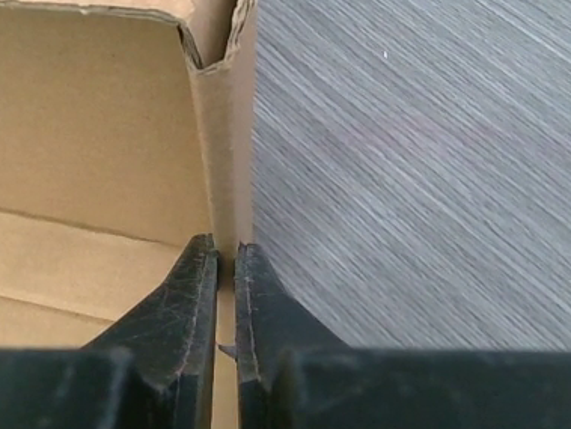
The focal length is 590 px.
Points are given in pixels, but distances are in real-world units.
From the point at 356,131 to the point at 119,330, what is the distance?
0.163 meters

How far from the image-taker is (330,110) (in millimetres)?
236

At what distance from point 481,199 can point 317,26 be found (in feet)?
0.324

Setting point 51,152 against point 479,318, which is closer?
point 51,152

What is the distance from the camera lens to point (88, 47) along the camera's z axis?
0.398 feet

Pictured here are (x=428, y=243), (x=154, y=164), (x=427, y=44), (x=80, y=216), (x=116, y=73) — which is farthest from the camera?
(x=427, y=44)

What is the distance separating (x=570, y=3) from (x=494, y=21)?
0.120 ft

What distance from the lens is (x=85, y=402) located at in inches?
1.56

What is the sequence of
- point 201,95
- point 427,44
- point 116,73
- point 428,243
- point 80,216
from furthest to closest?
point 427,44
point 428,243
point 80,216
point 116,73
point 201,95

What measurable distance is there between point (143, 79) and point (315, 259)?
0.105 metres

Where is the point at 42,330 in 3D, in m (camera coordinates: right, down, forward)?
(-0.082, 0.039, 0.194)

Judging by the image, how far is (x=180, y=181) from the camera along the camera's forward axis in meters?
0.165

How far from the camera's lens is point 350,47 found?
0.248 m

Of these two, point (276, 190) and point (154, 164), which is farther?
point (276, 190)

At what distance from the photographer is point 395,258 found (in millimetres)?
215

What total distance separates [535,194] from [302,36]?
112 mm

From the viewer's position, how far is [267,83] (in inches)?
9.36

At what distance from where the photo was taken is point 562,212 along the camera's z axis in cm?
22.6

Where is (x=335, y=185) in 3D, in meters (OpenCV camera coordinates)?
(0.018, -0.011, 0.224)

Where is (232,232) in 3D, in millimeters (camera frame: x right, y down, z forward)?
(-12, 4, 130)

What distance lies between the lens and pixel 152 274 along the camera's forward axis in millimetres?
202

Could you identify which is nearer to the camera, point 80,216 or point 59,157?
point 59,157
